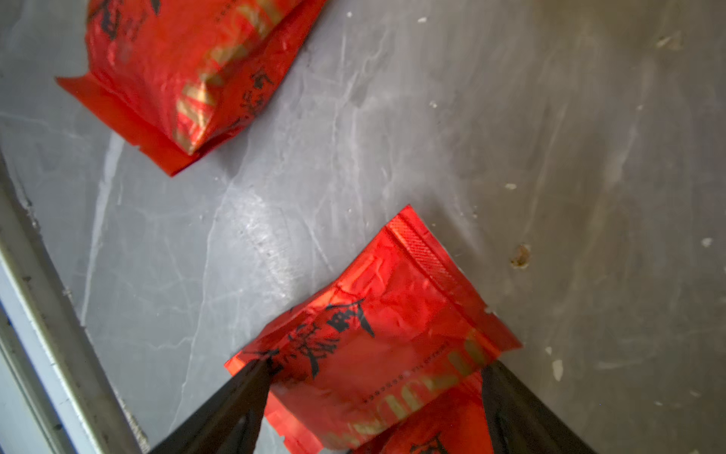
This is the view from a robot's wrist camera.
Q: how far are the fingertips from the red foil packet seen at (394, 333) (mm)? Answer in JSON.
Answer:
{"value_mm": 19}
